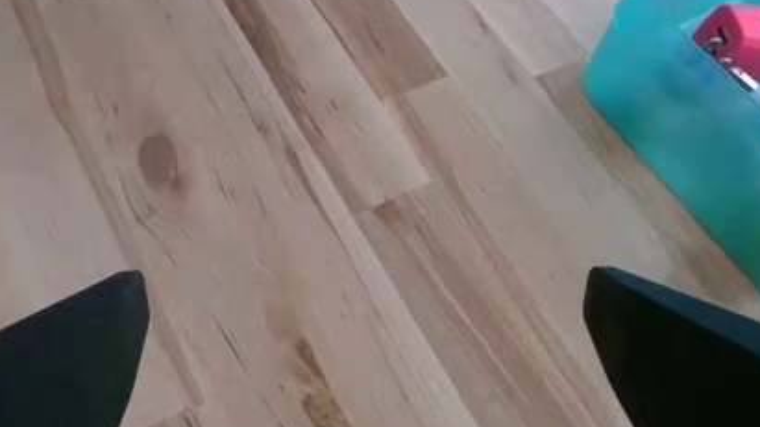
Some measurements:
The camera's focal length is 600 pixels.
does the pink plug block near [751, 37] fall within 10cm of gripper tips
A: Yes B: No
B
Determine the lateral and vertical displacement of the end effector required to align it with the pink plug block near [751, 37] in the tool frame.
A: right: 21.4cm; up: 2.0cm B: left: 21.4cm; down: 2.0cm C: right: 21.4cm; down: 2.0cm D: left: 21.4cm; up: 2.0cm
A
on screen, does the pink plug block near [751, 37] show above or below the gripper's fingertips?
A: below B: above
B
